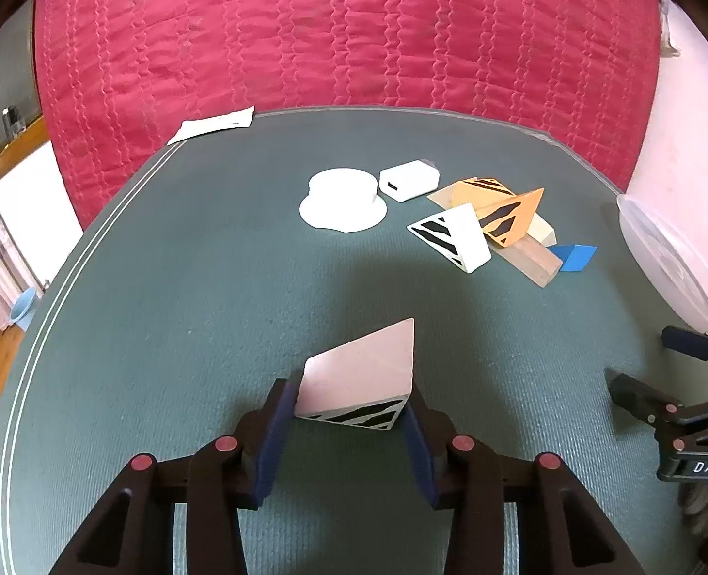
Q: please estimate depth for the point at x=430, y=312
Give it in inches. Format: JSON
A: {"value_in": 6.2}
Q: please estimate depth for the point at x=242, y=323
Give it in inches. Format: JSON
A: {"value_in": 5.9}
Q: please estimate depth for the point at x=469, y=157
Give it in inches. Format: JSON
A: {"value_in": 12.8}
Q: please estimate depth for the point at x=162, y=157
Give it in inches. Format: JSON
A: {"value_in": 13.5}
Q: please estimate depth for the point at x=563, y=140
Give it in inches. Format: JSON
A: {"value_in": 22.3}
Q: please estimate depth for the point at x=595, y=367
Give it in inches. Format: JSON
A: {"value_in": 5.2}
